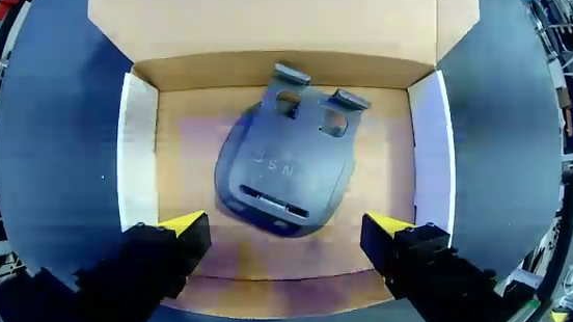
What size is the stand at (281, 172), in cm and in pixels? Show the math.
Physical size ≈ 8.6 cm
Opposite edges: (258, 228), (317, 89)
Size in the image = sqrt((317 - 258)^2 + (228 - 89)^2) = 151 px
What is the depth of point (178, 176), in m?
0.13
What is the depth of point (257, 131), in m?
0.12
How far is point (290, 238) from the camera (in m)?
0.13
